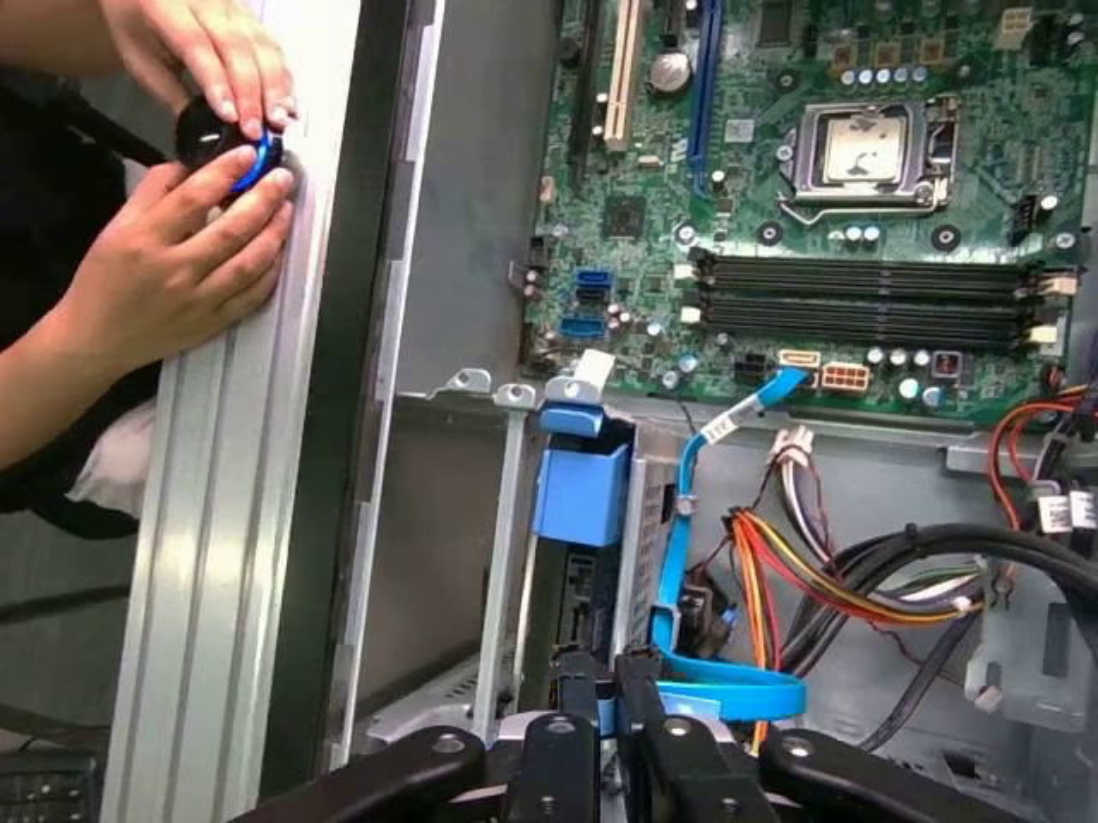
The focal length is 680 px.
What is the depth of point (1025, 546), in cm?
22.5
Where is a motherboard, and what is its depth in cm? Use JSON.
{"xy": [832, 189], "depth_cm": 31.4}
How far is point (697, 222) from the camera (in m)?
0.338
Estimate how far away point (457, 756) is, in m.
0.104
